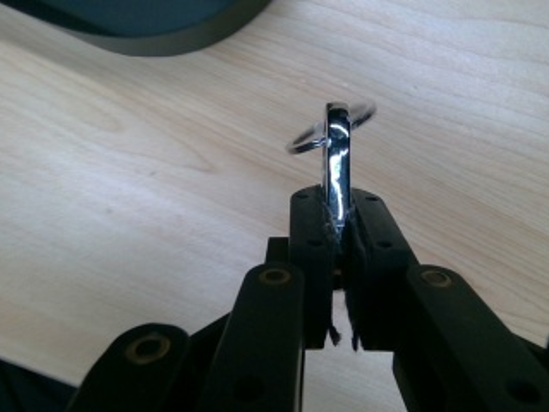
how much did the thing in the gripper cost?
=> can't tell from a photo
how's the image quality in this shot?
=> it's a bit soft and grainy, with a washed-out look on the table.
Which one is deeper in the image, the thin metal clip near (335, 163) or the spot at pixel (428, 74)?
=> The spot at pixel (428, 74)
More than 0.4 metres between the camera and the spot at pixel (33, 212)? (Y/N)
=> N
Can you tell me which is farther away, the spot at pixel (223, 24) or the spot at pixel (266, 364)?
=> The spot at pixel (223, 24)
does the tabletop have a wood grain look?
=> yes, it does
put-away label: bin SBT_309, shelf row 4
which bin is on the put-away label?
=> SBT_309
